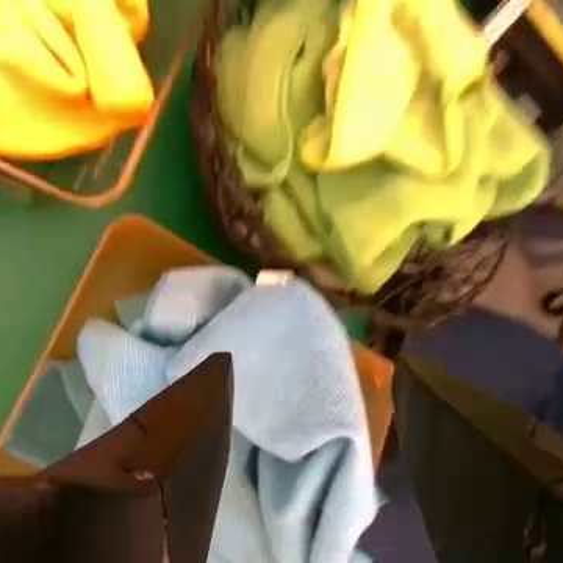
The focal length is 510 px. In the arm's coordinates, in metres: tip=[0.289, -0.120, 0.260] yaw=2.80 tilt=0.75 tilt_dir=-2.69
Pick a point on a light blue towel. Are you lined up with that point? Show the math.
Light blue towel: at (301, 501)
Going straight down, the gripper lands at: (51, 371)
Gap right in the picture ≈ 0.090 m
Gap up in the picture ≈ -0.061 m
Picture right, in the arm's axes = (cos(yaw), sin(yaw)) = (cos(2.80), sin(2.80)) = (-0.942, 0.335)
Picture up, in the arm's axes = (-sin(yaw), cos(yaw)) = (-0.335, -0.942)
Move = gap right × picture right + gap up × picture up = 0.090 × (-0.942, 0.335) + (-0.061) × (-0.335, -0.942) = (-0.064, 0.088) m
New position = tip + move = (0.289, -0.120) + (-0.064, 0.088) = (0.225, -0.032) m
Distance to move = √((-0.064)² + 0.088²) = 0.109 m
Lined up (within 0.02 m)? 0.109 ≥ 0.02, so no
